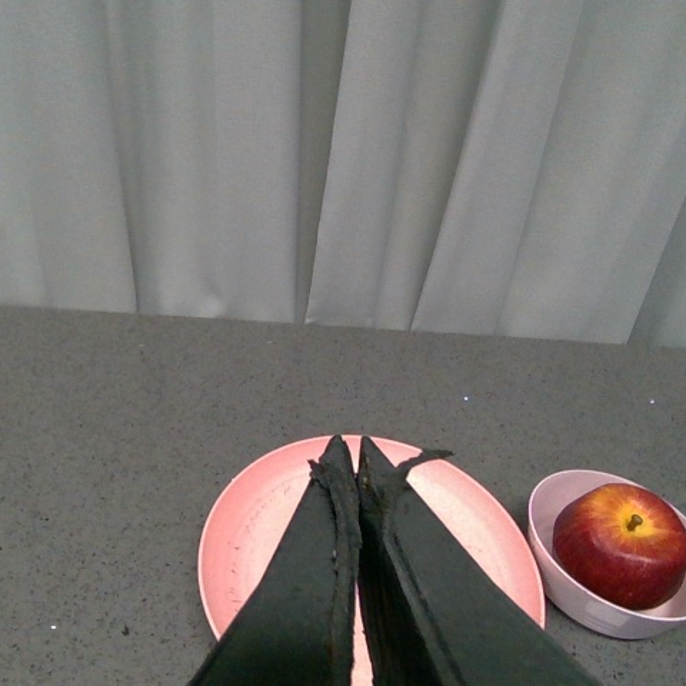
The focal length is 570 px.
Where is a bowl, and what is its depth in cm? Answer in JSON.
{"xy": [606, 618], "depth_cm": 35.8}
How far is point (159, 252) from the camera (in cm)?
64.8
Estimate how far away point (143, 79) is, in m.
0.55
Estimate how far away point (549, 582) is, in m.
0.39
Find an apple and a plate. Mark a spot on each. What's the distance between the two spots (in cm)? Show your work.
Apple: at (622, 542), depth ≈ 35.7 cm
Plate: at (250, 515), depth ≈ 42.4 cm
Gap in the image plane ≈ 23.9 cm
Depth gap = 42.4 - 35.7 = 6.7 cm
Distance = √(gap in the image plane² + depth gap²) = √(23.9² + 6.7²) = 24.8 cm
